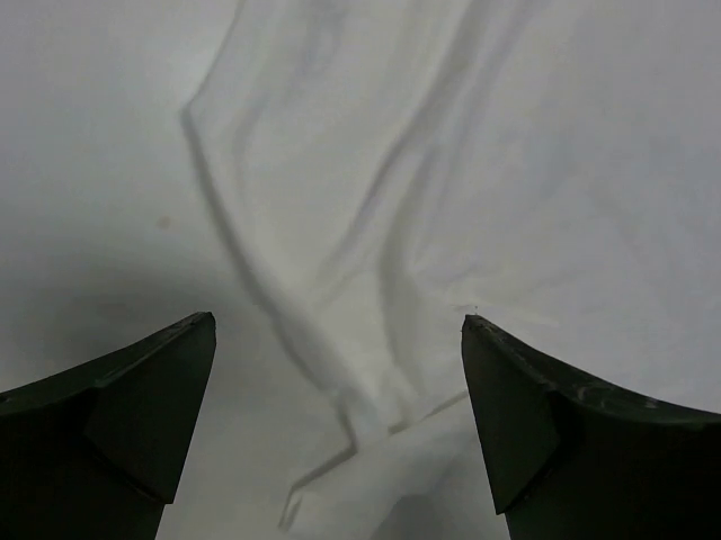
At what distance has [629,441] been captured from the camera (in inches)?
2.28

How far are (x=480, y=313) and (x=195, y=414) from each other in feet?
0.839

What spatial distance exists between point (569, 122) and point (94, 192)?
328 mm

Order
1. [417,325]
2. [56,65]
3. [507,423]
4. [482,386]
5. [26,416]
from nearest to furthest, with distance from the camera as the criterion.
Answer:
[26,416] → [507,423] → [482,386] → [56,65] → [417,325]

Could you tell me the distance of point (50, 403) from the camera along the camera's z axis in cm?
7.3

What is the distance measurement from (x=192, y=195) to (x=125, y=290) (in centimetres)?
6.7

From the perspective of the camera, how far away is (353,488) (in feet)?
1.109

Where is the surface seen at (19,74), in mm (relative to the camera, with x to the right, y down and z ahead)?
(-166, -100, 218)

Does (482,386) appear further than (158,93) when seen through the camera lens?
No

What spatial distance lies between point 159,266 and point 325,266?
101 millimetres

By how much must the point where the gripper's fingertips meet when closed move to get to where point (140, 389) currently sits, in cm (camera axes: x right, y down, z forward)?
(-4.2, 0.9, -5.0)

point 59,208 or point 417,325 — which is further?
point 417,325

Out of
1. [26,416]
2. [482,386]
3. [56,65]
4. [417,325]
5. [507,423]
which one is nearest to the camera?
[26,416]

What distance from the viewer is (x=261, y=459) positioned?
30.7cm

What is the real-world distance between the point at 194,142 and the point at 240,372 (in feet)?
0.478

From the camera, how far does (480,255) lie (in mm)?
331

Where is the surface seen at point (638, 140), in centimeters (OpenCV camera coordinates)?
(23.6, -11.1, 36.1)

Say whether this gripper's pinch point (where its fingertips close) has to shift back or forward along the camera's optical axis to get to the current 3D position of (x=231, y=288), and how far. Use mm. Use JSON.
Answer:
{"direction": "forward", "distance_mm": 125}

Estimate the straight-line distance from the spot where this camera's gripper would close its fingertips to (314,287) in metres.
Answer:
0.144

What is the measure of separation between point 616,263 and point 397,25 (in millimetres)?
272

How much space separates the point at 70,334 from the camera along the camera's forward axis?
0.250m

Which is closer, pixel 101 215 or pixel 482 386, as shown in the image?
pixel 482 386

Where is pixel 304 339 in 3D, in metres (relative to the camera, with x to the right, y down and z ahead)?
(-0.032, 0.044, 0.298)

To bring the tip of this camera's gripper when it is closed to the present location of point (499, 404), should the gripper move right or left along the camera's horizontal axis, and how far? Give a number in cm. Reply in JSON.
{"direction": "right", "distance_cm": 4.2}

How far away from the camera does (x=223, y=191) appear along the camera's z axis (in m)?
0.260

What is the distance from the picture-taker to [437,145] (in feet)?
0.985

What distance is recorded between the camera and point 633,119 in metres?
0.355
